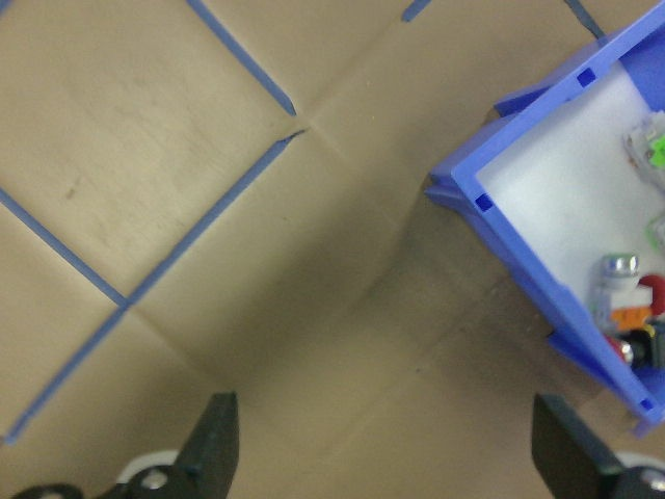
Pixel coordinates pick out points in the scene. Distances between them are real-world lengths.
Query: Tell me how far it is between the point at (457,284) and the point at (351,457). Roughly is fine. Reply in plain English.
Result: A straight line from the point at (457,284) to the point at (351,457) would be 20 cm long.
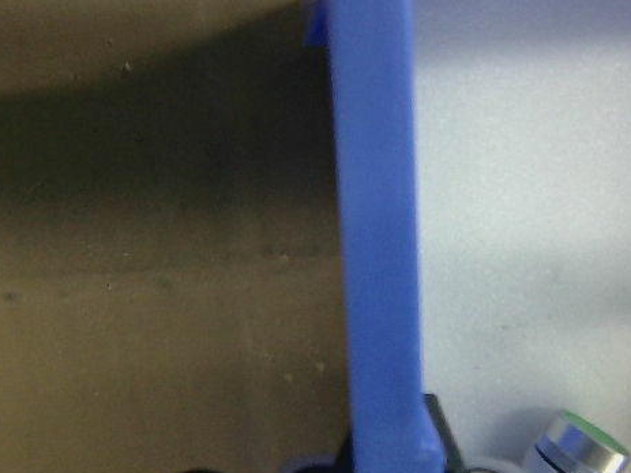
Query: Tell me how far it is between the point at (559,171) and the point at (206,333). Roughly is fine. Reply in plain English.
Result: A straight line from the point at (559,171) to the point at (206,333) would be 15 cm long.
